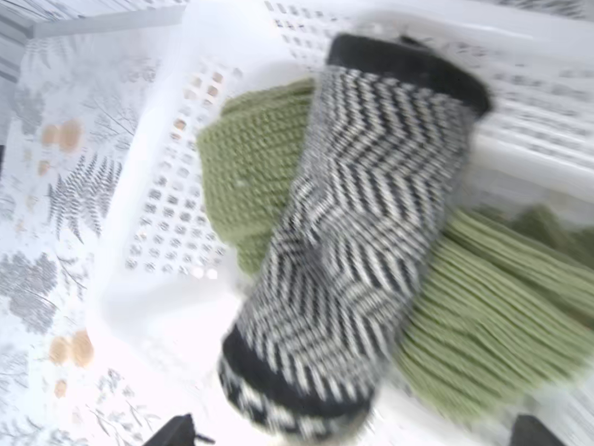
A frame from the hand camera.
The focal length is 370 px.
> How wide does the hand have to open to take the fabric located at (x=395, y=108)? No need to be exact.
9 centimeters
